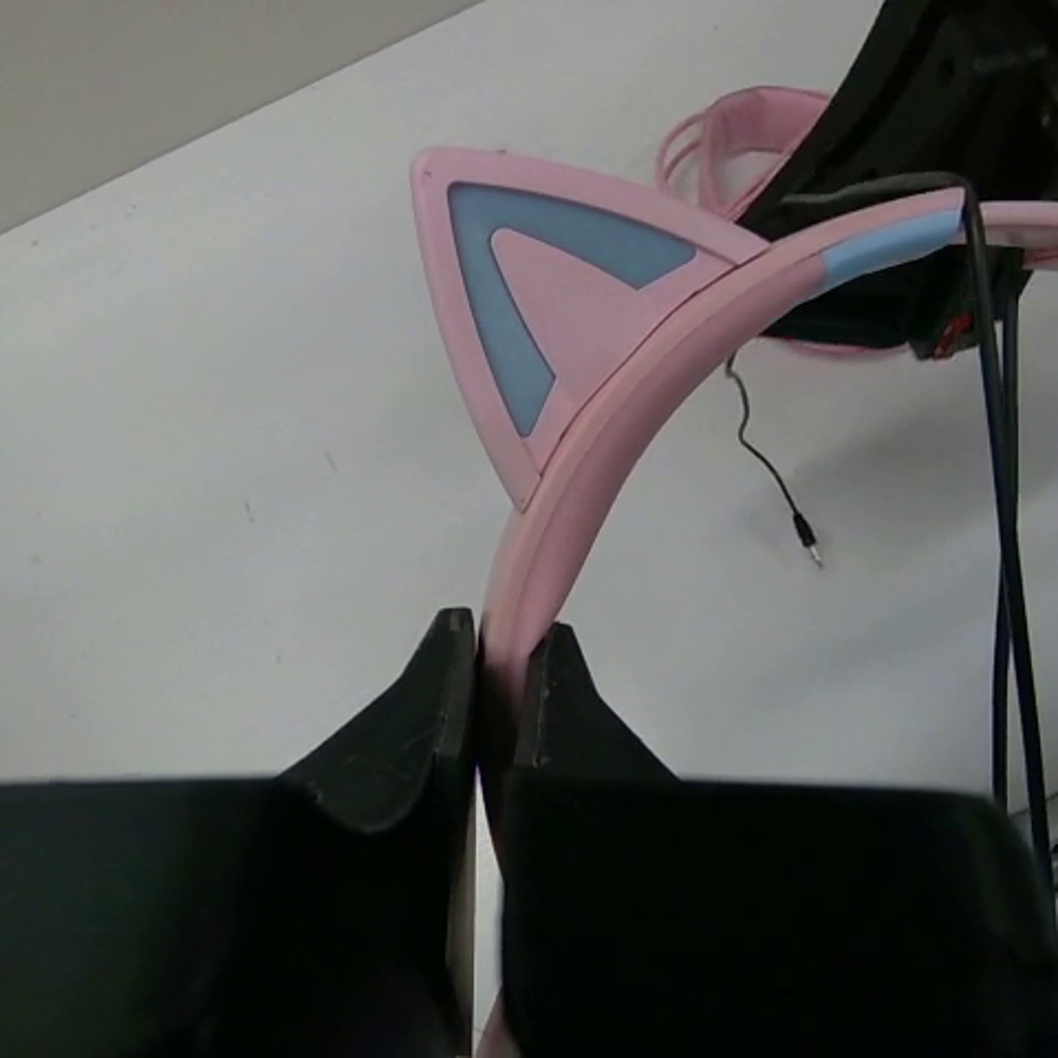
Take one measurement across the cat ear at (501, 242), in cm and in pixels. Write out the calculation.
Real size ≈ 4.0 cm
Edges: (415, 162), (625, 359)
Apparent size = √((625 − 415)² + (359 − 162)²) = 288 px
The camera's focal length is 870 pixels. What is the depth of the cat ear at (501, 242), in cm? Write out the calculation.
Depth = focal length × real size / apparent size = 870 × 4.0 / 288 = 12.1 cm
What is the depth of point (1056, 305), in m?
0.552
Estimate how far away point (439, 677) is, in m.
0.109
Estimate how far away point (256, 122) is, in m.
0.681
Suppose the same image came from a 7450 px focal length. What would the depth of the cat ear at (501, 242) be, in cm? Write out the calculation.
Depth = focal length × real size / apparent size = 7450 × 4.0 / 288 = 103.5 cm
